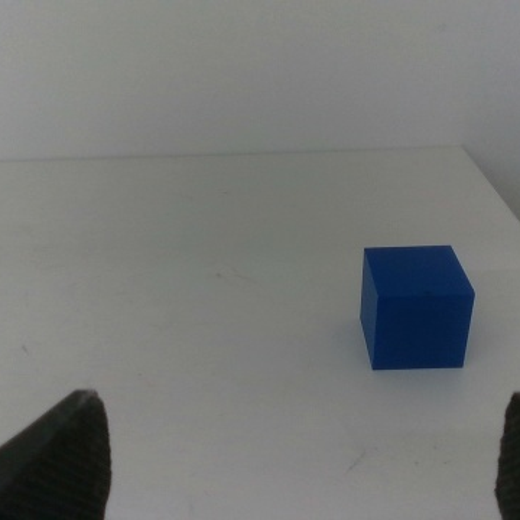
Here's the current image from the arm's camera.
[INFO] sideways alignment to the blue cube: Right 6.8 centimetres.
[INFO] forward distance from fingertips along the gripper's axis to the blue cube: 21.2 centimetres.
